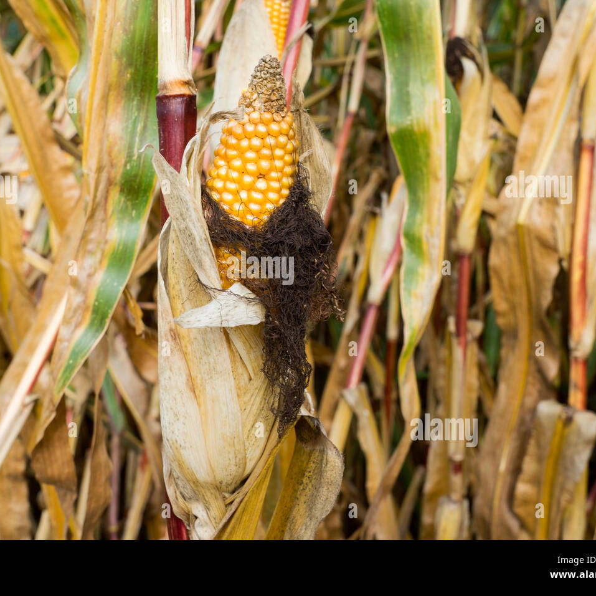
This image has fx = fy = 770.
Say the depth of the spot at <213, 510>.
A. 38.4 centimeters
B. 54.7 centimeters
C. 26.9 centimeters
A.
The spot at <432, 253> — depth?
A. 104.4 centimeters
B. 50.2 centimeters
C. 24.2 centimeters
D. 11.6 centimeters
B.
Please compute the straight-line distance between the corn ear on stalk located at <241, 318> and the spot at <213, 510>.
A. 2.2 centimeters
B. 10.1 centimeters
C. 4.7 centimeters
D. 1.0 centimeters
B.
Could you check if the corn ear on stalk located at <241, 318> is closer to the camera than 10 centimeters?
A. Yes
B. No
B.
